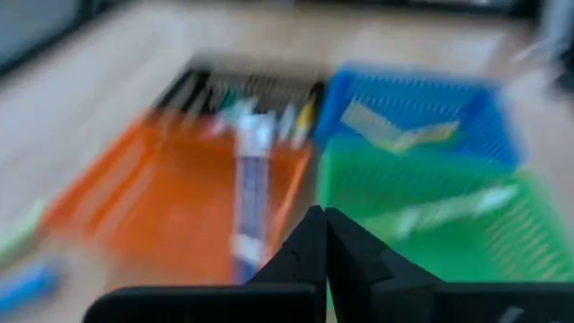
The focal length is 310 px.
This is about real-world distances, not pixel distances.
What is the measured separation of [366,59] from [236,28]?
0.744ft

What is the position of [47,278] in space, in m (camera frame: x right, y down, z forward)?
(-0.179, 0.087, 0.227)

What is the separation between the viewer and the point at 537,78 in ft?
1.342

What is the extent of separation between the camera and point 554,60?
1.430 ft

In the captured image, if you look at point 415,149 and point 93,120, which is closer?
point 415,149

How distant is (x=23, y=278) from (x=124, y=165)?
10.7 cm

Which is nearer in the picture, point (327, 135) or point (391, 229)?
point (391, 229)

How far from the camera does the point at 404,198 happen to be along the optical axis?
9.73 inches

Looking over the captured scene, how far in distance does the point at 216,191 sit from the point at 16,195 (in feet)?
0.607

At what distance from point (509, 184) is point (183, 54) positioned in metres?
0.437

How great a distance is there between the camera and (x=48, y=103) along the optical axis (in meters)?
0.377

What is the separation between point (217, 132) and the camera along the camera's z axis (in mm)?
268

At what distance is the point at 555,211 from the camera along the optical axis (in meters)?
0.261

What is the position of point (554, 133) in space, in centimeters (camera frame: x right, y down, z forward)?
(29.8, -3.2, 33.1)

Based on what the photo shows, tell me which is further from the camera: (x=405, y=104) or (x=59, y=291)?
(x=405, y=104)

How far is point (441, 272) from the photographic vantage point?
22.4 centimetres

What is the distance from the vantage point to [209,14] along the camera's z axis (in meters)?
0.556
